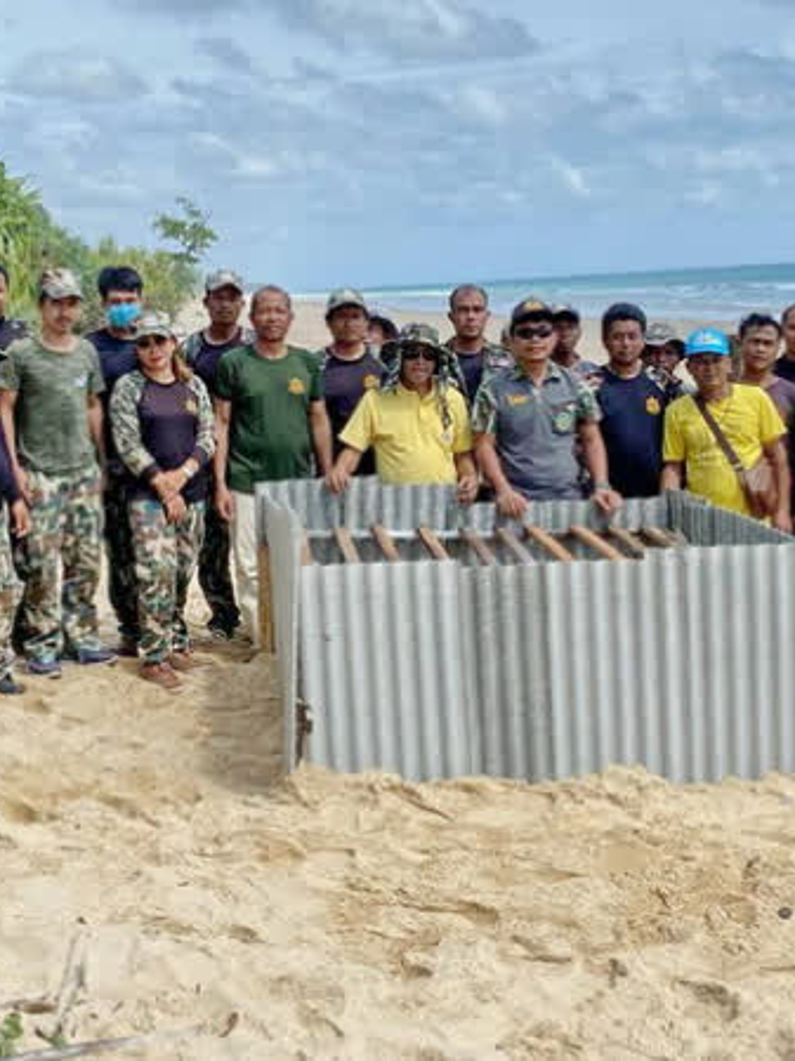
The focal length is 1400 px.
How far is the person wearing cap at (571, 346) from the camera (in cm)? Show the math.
Endpoints: (558, 306), (581, 379)
Actual size ≈ 33.4 cm
Size in the image = √((581 - 558)² + (379 - 306)²) = 77 px
Distance = focal length · actual size / size in the image = 1400 · 33.4 / 77 = 607.3 cm
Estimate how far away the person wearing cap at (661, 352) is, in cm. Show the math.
Endpoints: (666, 323), (668, 378)
Actual size ≈ 26.8 cm
Size in the image = √((668 - 666)² + (378 - 323)²) = 55 px
Distance = focal length · actual size / size in the image = 1400 · 26.8 / 55 = 682.2 cm
